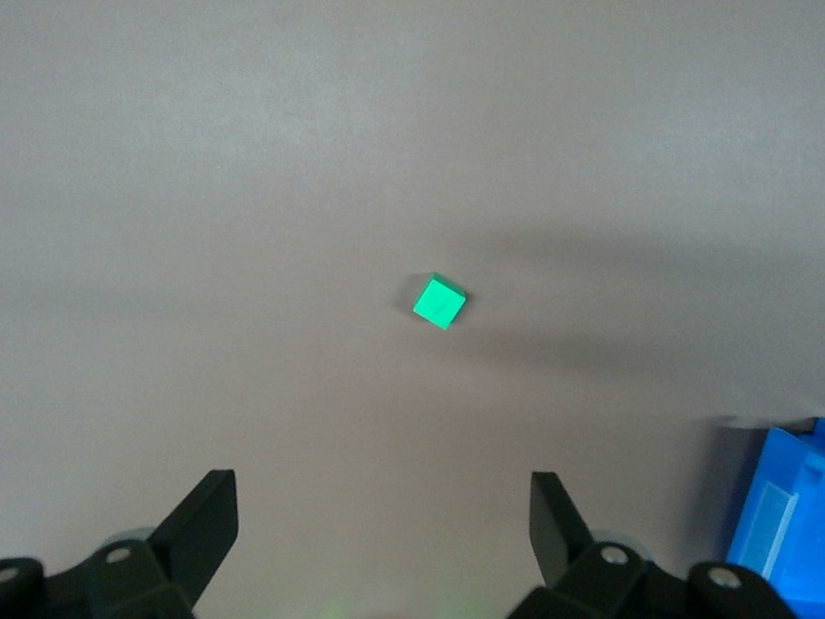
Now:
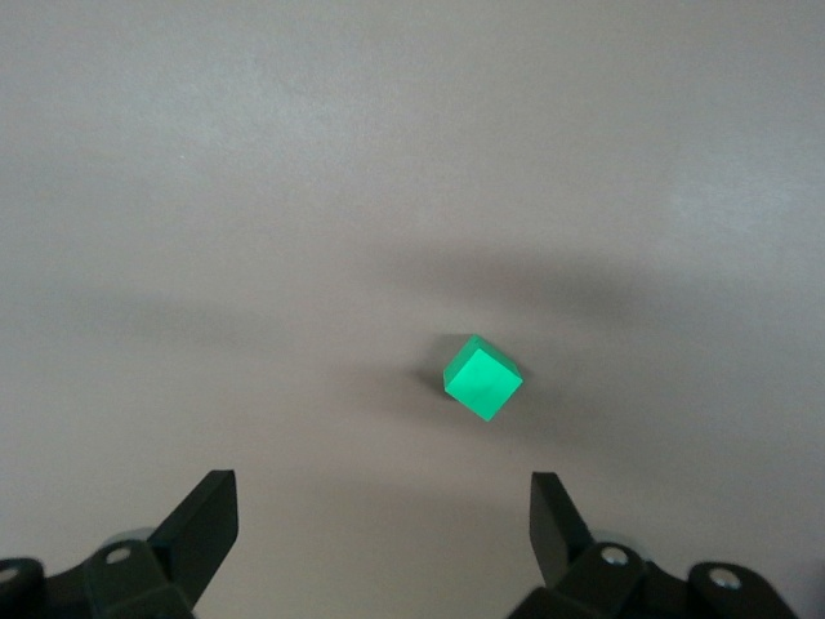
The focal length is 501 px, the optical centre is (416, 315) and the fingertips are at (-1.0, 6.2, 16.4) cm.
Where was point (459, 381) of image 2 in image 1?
[422, 303]
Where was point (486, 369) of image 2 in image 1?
[440, 293]
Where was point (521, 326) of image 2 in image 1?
[468, 263]
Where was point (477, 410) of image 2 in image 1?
[436, 322]
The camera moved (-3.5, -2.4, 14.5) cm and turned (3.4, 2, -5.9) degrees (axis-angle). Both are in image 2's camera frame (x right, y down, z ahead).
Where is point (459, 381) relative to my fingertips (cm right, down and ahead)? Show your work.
In image 1: (422, 303)
Lens distortion: small
Corrected for the turn = (422, 303) rotated by (-3.4, -2, 5.9) degrees = (404, 332)
Disparity in x = 404 − 459 = -55 px
Pixels from centre = 404 − 416 = -12 px
Depth = (focal length × move right − pixels from centre × move ahead) / disparity = (501 × (-3.5) − (-12) × 14.5) / (-55) = (-1753.5 − (-174)) / (-55) = -1579.5 / (-55) = 28.7 cm
Right of the camera = (x − centre x) × depth / focal length = (459 − 416) × 28.7 / 501 = 2.5 cm
Down from the camera = (y − centre y) × depth / focal length = (381 − 315) × 28.7 / 501 = 3.8 cm
From the fingertips = (right, down, depth) − fingertips = (2.5, 3.8, 28.7) − (-1.0, 6.2, 16.4) = (3.5, -2.4, 12.3) cm
If I closed now, would that point be between the fingertips? no
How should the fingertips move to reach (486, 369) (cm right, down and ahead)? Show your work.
In image 1: (440, 293)
Lens distortion: small
Corrected for the turn = (440, 293) rotated by (-3.4, -2, 5.9) degrees = (423, 324)
Disparity in x = 423 − 486 = -63 px
Pixels from centre = 423 − 416 = 7 px
Depth = (focal length × move right − pixels from centre × move ahead) / disparity = (501 × (-3.5) − 7 × 14.5) / (-63) = (-1753.5 − 101.5) / (-63) = -1855 / (-63) = 29.4 cm
Right of the camera = (x − centre x) × depth / focal length = (486 − 416) × 29.4 / 501 = 4.1 cm
Down from the camera = (y − centre y) × depth / focal length = (369 − 315) × 29.4 / 501 = 3.2 cm
From the fingertips = (right, down, depth) − fingertips = (4.1, 3.2, 29.4) − (-1.0, 6.2, 16.4) = (5.1, -3.0, 13.0) cm
If I closed now, would that point be between the fingertips? no
